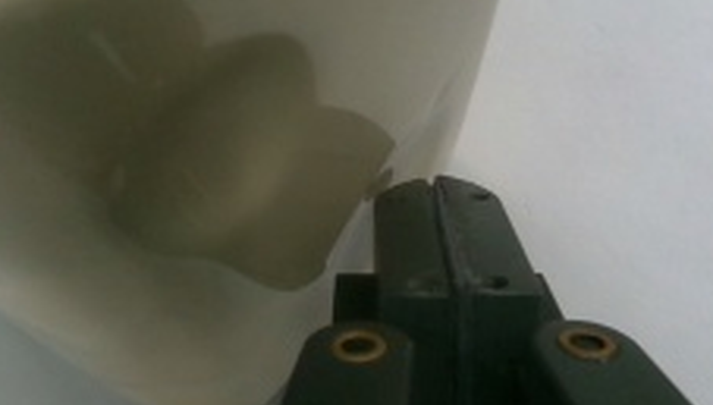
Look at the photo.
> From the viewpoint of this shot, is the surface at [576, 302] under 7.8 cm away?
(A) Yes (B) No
(B)
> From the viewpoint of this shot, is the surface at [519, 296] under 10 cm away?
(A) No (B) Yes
(B)
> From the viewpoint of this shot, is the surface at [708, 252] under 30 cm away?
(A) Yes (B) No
(A)
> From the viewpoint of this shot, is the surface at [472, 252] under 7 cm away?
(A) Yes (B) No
(B)
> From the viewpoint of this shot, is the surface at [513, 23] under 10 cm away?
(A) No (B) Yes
(A)
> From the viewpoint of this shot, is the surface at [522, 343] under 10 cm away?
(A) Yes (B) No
(A)
